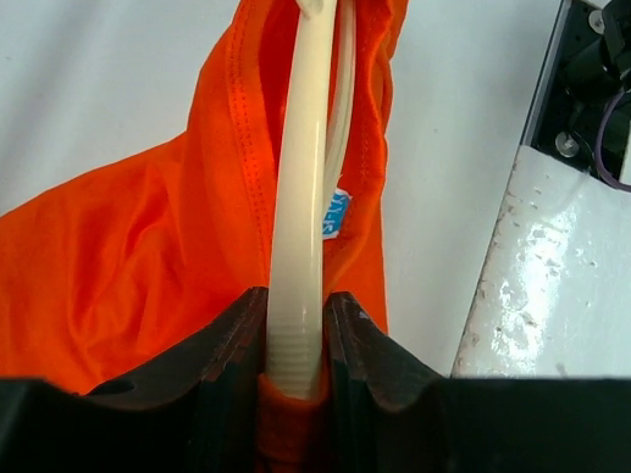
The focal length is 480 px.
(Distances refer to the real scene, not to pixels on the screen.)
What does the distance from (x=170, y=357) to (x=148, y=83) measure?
1.353 ft

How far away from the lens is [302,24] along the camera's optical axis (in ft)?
0.47

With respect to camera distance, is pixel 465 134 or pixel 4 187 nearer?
pixel 4 187

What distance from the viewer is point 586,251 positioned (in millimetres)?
508

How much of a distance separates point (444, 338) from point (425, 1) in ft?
1.18

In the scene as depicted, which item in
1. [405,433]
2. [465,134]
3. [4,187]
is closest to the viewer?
[405,433]

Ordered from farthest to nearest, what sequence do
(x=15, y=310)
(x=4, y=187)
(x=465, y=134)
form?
1. (x=465, y=134)
2. (x=4, y=187)
3. (x=15, y=310)

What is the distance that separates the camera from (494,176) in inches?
19.74

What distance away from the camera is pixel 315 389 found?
109 millimetres

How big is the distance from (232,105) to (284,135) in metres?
0.05

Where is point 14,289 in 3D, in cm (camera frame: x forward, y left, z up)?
(37.4, 23.9, -4.2)

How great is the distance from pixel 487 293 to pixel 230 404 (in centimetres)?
44.1

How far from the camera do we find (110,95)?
1.425 ft

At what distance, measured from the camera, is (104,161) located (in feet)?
1.39

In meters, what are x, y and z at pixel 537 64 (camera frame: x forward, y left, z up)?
(0.535, -0.250, 0.194)

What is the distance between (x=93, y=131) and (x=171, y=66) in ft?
0.31

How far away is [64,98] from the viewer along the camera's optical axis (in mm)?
425

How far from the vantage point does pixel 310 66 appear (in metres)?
0.14

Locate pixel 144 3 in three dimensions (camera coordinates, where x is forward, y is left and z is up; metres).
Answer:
(0.454, 0.163, 0.222)

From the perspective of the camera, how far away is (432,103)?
1.643 feet

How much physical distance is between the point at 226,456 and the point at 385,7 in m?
0.15

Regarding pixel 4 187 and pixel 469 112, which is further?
pixel 469 112

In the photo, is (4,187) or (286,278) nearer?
(286,278)
